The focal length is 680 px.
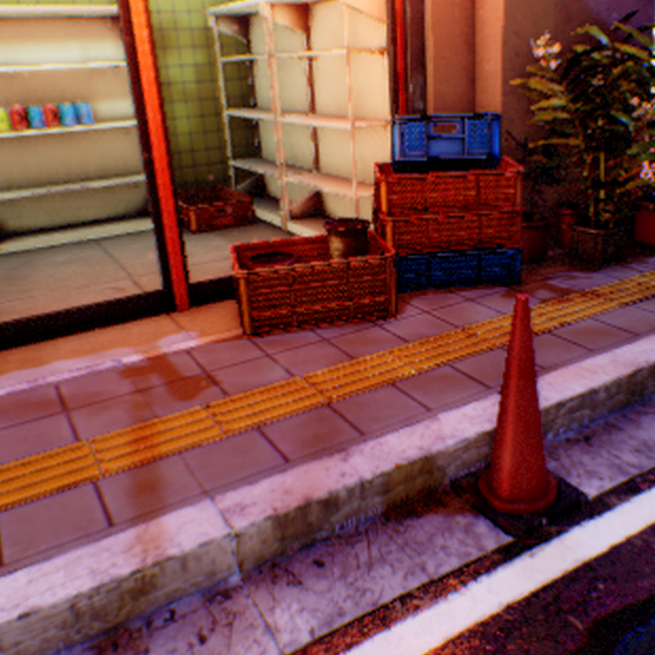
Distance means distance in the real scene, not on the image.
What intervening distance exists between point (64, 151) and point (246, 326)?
3644 mm

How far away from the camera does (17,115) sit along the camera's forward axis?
5922mm

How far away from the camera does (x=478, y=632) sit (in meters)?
2.12

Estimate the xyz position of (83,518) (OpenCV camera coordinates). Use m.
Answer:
(-0.85, 0.67, 2.50)

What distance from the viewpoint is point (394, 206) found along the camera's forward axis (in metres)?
4.28

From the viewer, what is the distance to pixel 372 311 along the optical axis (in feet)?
13.2

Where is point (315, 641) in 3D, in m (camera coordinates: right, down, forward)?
(-0.03, 0.97, 2.16)

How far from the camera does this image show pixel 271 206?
23.0ft

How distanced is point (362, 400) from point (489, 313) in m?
1.27

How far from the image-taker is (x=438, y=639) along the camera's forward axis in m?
2.12

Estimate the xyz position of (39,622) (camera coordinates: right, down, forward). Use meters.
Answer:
(-0.85, 0.87, 2.12)

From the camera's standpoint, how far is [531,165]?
15.5 ft

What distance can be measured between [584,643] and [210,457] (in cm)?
152

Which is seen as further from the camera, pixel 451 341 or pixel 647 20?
pixel 647 20

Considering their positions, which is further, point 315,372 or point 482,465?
point 315,372

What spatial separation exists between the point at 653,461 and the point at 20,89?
597 centimetres

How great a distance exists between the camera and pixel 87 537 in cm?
240

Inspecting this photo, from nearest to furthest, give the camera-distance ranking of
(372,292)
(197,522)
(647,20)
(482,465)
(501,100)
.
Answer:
(197,522)
(482,465)
(372,292)
(501,100)
(647,20)

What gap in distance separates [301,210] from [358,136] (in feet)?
3.47

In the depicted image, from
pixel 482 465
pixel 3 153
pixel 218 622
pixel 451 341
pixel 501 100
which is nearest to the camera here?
pixel 218 622

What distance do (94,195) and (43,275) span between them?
157cm

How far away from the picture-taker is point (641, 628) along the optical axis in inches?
81.3
